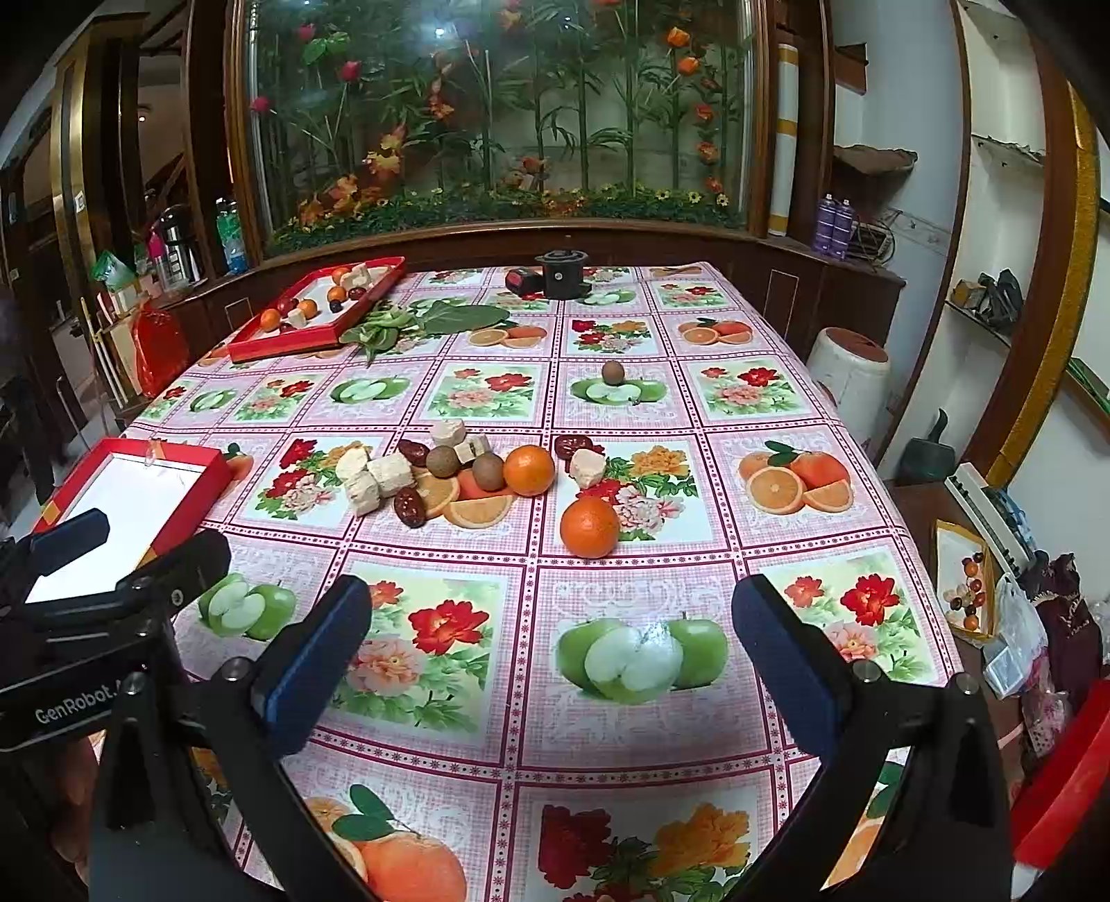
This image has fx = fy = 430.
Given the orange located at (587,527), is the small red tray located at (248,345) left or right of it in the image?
left
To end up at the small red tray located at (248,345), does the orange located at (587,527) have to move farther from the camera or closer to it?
farther
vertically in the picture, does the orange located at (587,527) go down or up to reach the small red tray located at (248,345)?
up
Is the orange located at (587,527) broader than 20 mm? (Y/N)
Y
